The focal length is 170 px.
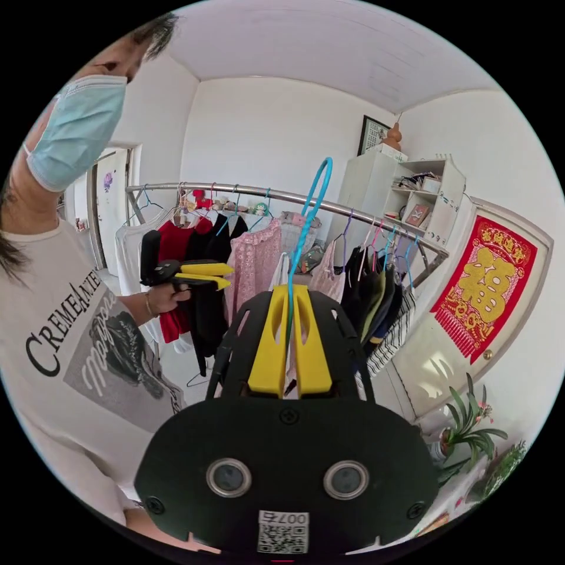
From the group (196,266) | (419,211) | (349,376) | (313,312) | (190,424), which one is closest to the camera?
(190,424)

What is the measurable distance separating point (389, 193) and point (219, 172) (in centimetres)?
236.8

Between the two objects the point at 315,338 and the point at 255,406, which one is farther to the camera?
the point at 315,338

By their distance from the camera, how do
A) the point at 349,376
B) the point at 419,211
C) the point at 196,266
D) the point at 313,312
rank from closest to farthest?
the point at 349,376 < the point at 313,312 < the point at 196,266 < the point at 419,211

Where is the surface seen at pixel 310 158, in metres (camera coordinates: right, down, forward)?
(0.417, -1.840, 1.922)

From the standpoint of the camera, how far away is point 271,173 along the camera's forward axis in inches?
82.19

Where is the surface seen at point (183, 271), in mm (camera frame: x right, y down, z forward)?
(-195, -32, 298)

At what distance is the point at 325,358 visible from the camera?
0.068m

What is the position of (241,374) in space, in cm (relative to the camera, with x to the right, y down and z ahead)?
(-1.7, 3.6, 6.3)

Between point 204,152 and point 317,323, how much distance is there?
10.066 ft

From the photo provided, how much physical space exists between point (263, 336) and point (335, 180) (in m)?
2.617

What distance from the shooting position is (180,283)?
281 millimetres

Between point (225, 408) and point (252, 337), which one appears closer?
point (225, 408)

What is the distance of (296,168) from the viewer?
79.56 inches

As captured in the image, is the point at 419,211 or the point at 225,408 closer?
the point at 225,408

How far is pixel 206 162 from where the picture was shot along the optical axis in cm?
201.1

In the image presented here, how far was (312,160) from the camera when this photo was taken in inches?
76.21

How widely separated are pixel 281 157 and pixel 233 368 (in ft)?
8.789

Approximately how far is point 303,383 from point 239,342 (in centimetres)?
3.5

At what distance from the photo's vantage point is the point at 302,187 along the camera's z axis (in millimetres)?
2168

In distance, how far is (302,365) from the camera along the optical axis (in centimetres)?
6.6

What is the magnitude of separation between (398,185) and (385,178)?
0.153 m

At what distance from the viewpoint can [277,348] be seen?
7.4 cm
